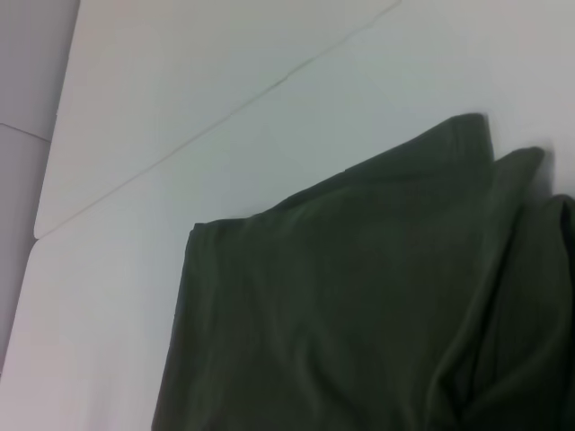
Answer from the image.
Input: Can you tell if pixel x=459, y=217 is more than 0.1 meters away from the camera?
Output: Yes.
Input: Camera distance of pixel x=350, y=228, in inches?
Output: 12 inches.
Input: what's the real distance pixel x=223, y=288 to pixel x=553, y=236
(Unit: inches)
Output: 9 inches.
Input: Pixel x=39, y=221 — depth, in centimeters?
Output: 83 centimeters.
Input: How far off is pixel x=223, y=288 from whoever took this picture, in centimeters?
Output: 39 centimeters.
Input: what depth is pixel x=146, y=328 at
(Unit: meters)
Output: 0.49 meters.
